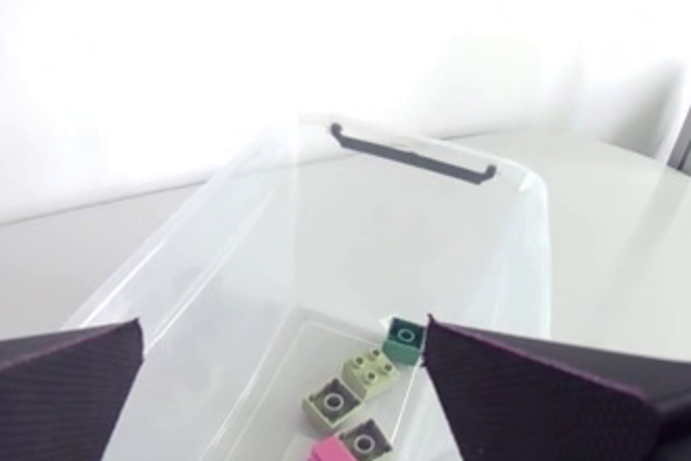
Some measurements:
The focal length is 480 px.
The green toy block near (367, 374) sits 335 millimetres from the camera.
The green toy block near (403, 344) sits 357 millimetres from the camera.
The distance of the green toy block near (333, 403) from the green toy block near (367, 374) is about 34 millimetres.
